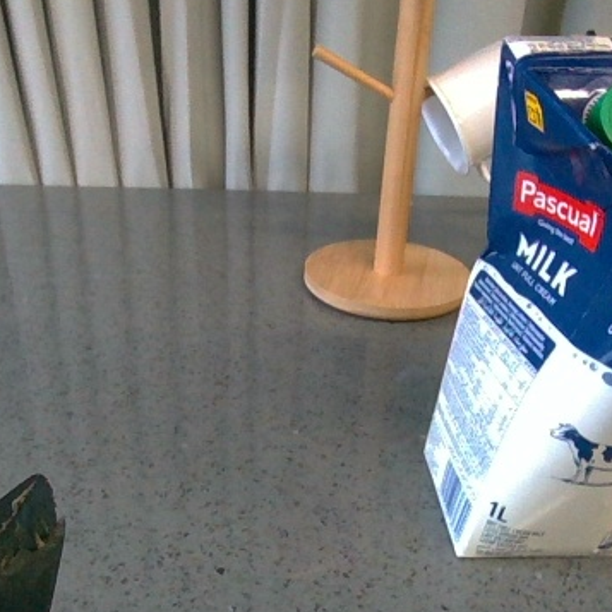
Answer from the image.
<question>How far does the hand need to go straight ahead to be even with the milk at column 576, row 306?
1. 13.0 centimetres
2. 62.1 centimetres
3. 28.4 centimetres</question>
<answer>1.</answer>
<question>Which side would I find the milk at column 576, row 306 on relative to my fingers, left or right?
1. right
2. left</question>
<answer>1.</answer>
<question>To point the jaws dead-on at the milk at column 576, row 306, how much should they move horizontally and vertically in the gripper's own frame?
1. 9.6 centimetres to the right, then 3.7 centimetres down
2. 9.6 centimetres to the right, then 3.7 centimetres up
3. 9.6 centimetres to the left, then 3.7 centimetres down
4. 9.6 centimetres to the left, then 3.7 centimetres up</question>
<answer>1.</answer>
